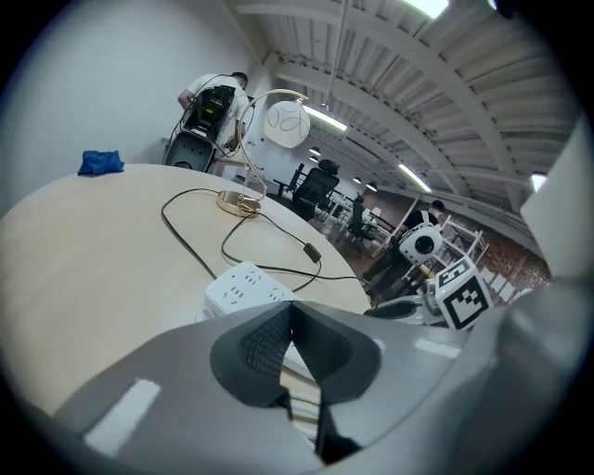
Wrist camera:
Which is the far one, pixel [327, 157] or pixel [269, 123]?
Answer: pixel [327, 157]
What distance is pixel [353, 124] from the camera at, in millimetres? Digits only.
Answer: 2896
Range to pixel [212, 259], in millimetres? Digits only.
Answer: 214
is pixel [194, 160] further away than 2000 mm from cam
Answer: No
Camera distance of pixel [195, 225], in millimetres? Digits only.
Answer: 260
